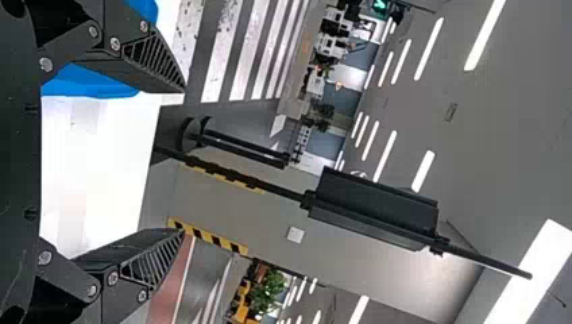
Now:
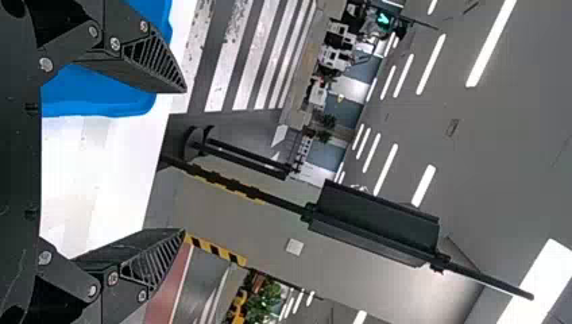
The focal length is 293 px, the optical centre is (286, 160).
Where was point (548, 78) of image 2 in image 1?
[547, 59]
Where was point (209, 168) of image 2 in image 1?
[208, 159]
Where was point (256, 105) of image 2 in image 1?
[253, 95]
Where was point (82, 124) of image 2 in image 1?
[71, 109]
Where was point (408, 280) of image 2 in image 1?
[408, 264]
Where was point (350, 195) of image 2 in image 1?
[349, 181]
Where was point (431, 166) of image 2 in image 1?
[429, 152]
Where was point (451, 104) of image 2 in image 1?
[449, 89]
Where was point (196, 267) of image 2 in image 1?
[198, 259]
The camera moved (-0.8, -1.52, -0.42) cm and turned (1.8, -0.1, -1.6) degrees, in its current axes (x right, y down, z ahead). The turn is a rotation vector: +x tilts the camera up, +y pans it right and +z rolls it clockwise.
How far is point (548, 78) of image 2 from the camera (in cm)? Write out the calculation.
Same point in image 1: (547, 59)
Lens distortion: small
Corrected for the turn = (547, 59) rotated by (-1.8, 0.1, 1.6) degrees = (548, 76)
Shift in y = 76 − 78 = -2 px, too small to triangulate
Depth by eye ≈ 244.9 cm
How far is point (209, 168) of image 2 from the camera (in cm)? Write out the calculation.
Same point in image 1: (208, 159)
Lens distortion: small
Corrected for the turn = (208, 159) rotated by (-1.8, 0.1, 1.6) degrees = (208, 166)
Shift in y = 166 − 168 = -2 px, too small to triangulate
Depth by eye ≈ 267.7 cm
